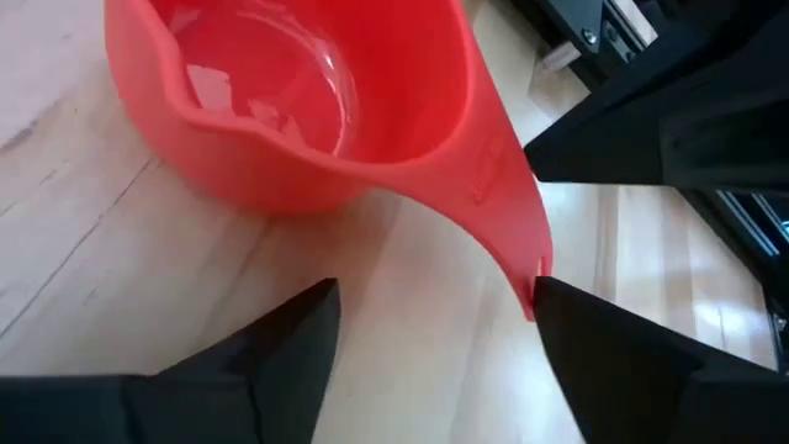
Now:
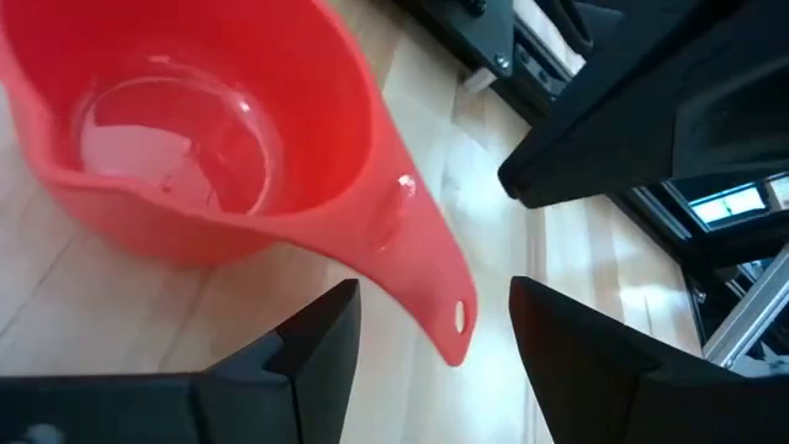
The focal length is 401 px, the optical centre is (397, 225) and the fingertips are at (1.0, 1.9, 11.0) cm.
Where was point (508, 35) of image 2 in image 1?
[596, 9]
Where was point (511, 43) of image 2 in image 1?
[598, 19]
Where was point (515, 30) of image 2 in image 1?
[604, 6]
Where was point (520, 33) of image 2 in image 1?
[608, 10]
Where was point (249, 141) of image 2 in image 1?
[323, 92]
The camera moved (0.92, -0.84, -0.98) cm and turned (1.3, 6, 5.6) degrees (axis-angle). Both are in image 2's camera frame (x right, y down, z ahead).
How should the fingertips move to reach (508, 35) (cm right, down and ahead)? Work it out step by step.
In image 1: (596, 9)
Lens distortion: small
Corrected for the turn = (596, 9) rotated by (-1.3, -6, -5.6) degrees = (524, 14)
Disparity in y = 14 − 35 = -21 px
Pixels from centre = 14 − 225 = -211 px
Depth = (focal length × move down − pixels from centre × move ahead) ÷ disparity = (401 × (-0.84) − (-211) × (-0.98)) ÷ (-21) = (-336.84 − 206.78) ÷ (-21) = -543.62 ÷ (-21) = 25.9 cm
Right of the camera = (x − centre x) × depth ÷ focal length = (508 − 397) × 25.9 ÷ 401 = 7.2 cm
Down from the camera = (y − centre y) × depth ÷ focal length = (35 − 225) × 25.9 ÷ 401 = -12.3 cm
From the fingertips = (right, down, depth) − fingertips = (7.2, -12.3, 25.9) − (1.0, 1.9, 11.0) = (6.2, -14.2, 14.9) cm
Would closing now pinch that exact spot? no
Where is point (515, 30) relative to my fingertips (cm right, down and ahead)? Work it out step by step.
In image 1: (604, 6)
Lens distortion: small
Corrected for the turn = (604, 6) rotated by (-1.3, -6, -5.6) degrees = (531, 11)
Disparity in y = 11 − 30 = -19 px
Pixels from centre = 11 − 225 = -214 px
Depth = (focal length × move down − pixels from centre × move ahead) ÷ disparity = (401 × (-0.84) − (-214) × (-0.98)) ÷ (-19) = (-336.84 − 209.72) ÷ (-19) = -546.56 ÷ (-19) = 28.8 cm
Right of the camera ≈ 8.6 cm
Down from the camera ≈ -14.2 cm
From the fingertips = (right, down, depth) − fingertips = (8.6, -14.2, 28.8) − (1.0, 1.9, 11.0) = (7.6, -16.1, 17.8) cm
Would closing now pinch that exact spot? no
